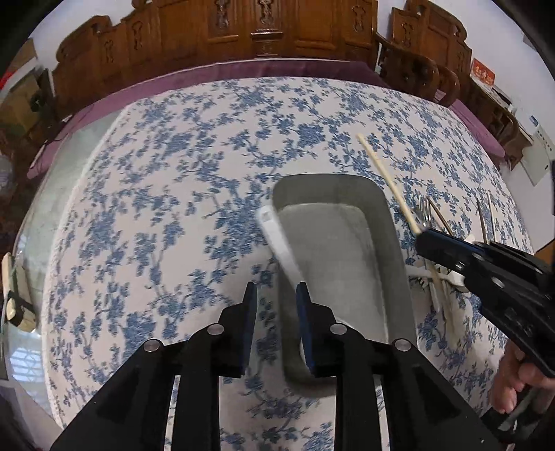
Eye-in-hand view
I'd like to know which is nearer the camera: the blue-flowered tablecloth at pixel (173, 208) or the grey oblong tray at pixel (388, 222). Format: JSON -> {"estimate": "grey oblong tray"}
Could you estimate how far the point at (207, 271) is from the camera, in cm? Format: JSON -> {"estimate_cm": 22.5}
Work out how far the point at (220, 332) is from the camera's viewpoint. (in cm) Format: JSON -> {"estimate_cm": 7.8}
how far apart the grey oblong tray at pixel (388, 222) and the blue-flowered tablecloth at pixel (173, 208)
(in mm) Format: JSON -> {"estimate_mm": 263}
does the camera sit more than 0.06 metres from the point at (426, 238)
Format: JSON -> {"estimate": true}
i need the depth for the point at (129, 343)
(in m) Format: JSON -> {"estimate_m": 0.181}
